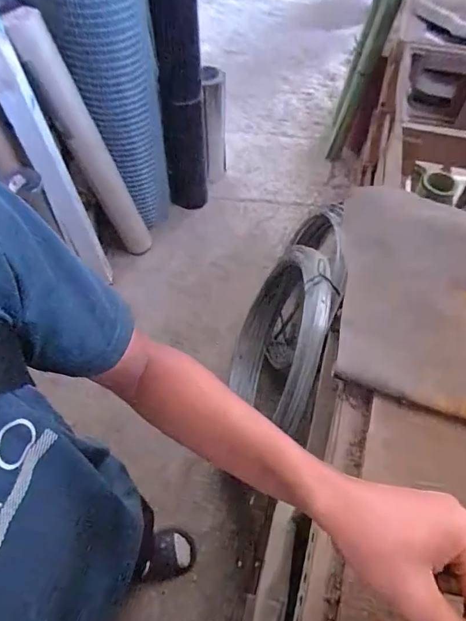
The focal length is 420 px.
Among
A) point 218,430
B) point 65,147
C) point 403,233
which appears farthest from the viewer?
point 65,147

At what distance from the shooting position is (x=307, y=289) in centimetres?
102.0

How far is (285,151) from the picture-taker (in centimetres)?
233.5

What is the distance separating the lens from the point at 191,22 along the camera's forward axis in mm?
1462

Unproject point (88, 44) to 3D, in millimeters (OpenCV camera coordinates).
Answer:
(-457, -846, 1337)

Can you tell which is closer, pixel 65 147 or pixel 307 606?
pixel 307 606

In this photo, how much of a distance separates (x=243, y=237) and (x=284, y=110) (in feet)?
3.455

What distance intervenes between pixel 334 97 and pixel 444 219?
2.256m

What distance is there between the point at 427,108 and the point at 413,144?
1.390ft

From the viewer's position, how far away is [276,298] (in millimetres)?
1382

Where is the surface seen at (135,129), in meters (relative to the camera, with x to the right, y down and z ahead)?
(-0.375, -0.697, 1.611)

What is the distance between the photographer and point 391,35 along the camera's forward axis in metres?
1.849

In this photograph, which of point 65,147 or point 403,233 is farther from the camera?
point 65,147

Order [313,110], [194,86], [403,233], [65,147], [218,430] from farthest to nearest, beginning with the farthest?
[313,110]
[194,86]
[65,147]
[403,233]
[218,430]

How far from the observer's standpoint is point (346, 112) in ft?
8.063

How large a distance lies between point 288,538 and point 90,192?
1.484 meters

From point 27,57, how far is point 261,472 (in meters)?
1.520

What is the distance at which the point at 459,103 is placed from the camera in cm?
158.8

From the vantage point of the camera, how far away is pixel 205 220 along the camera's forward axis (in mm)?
2067

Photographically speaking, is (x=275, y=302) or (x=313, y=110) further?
(x=313, y=110)

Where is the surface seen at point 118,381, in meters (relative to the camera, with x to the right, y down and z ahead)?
(-0.115, 0.072, 0.425)

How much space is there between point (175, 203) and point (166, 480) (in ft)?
4.405

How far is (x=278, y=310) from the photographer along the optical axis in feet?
4.604
